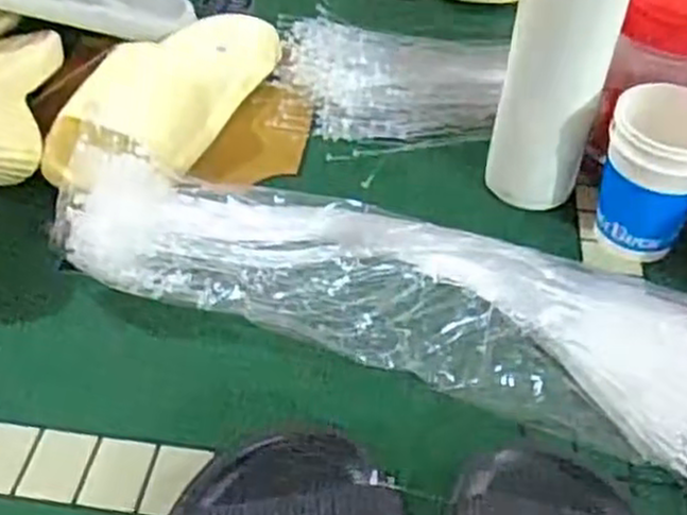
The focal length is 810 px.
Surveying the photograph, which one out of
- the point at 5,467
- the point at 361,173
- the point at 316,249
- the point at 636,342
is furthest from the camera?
the point at 361,173

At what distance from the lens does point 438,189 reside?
592 mm

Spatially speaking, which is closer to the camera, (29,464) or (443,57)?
(29,464)

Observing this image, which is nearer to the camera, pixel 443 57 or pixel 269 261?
pixel 269 261

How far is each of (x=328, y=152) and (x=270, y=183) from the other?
0.057 meters

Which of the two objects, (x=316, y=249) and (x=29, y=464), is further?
(x=316, y=249)

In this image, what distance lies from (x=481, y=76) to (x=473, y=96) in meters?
0.023

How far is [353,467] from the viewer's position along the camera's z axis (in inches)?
15.51

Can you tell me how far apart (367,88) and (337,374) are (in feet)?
0.888

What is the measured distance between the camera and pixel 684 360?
442mm

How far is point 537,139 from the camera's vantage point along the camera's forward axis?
1.743ft

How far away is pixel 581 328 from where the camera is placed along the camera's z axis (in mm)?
469

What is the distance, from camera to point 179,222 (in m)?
0.489

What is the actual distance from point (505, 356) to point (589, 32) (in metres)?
0.203

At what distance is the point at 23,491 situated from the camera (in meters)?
0.405

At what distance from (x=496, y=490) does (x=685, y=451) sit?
10.1 centimetres

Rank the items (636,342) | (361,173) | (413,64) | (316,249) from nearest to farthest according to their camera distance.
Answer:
(636,342) < (316,249) < (361,173) < (413,64)

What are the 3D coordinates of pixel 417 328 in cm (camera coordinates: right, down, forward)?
(4.4, 4.2, 47.7)

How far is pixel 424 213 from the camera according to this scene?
22.69 inches

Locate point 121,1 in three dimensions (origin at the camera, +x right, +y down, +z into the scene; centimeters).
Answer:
(-18.7, -21.5, 68.9)

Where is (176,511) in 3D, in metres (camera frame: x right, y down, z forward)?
(-0.076, 0.115, 0.373)

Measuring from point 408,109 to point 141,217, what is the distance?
0.257 metres

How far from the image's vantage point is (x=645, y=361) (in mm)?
447
